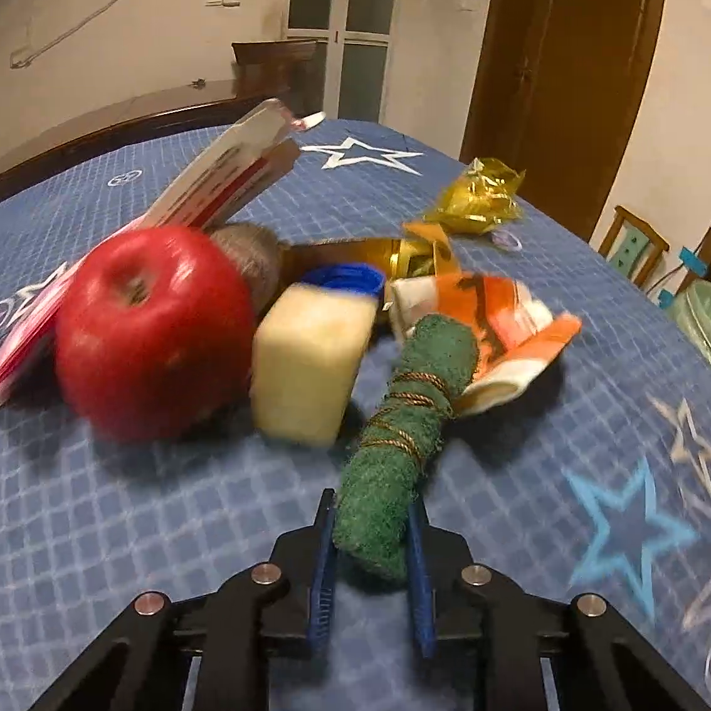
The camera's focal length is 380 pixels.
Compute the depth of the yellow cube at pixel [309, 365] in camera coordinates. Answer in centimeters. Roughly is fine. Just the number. 11
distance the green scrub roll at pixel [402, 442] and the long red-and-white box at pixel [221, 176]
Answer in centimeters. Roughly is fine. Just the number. 12
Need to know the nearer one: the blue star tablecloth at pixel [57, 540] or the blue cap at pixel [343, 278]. blue star tablecloth
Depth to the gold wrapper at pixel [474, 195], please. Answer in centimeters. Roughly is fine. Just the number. 24
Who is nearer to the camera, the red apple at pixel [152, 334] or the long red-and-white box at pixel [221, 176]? red apple
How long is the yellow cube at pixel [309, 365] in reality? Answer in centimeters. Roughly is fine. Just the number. 6
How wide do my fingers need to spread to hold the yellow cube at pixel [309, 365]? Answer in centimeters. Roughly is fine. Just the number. 3
